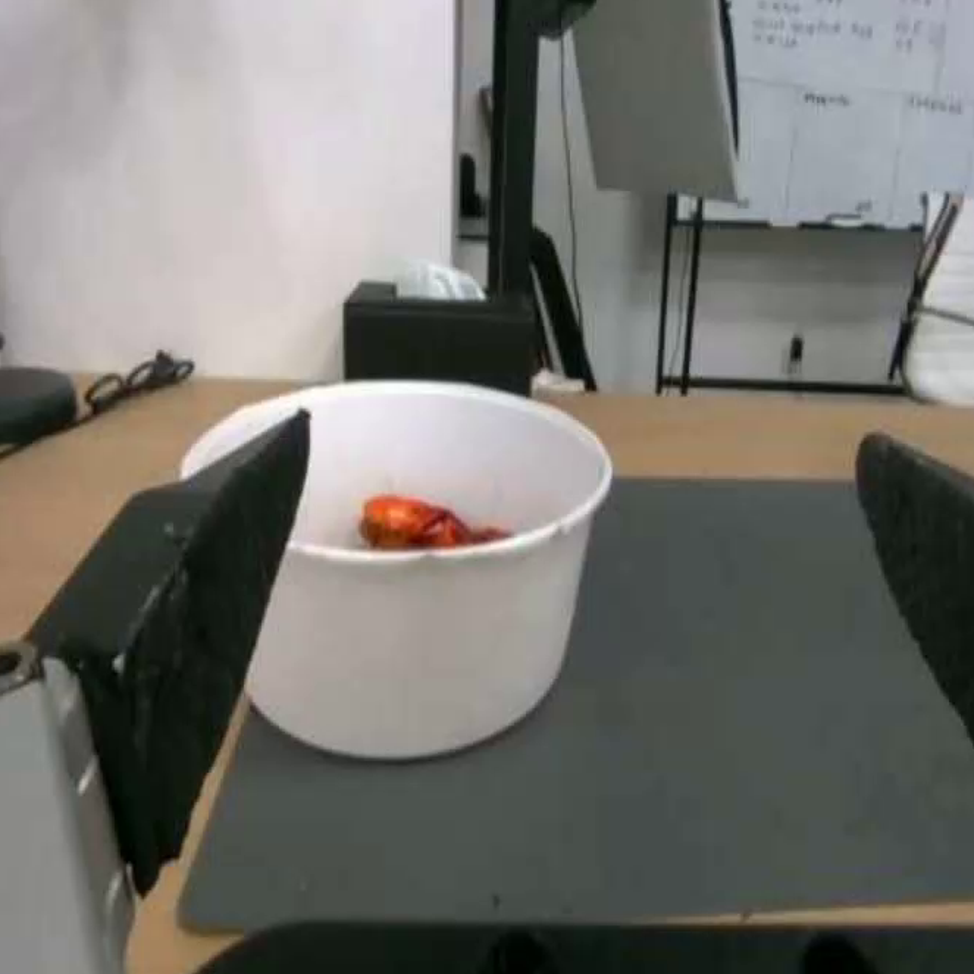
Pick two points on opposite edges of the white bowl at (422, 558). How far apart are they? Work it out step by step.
Physical size ≈ 21.8 cm
Edges: (370, 384), (478, 740)
Apparent size = √((478 − 370)² + (740 − 384)²) = 372 px
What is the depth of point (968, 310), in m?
2.485
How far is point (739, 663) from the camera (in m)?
0.426
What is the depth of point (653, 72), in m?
1.831
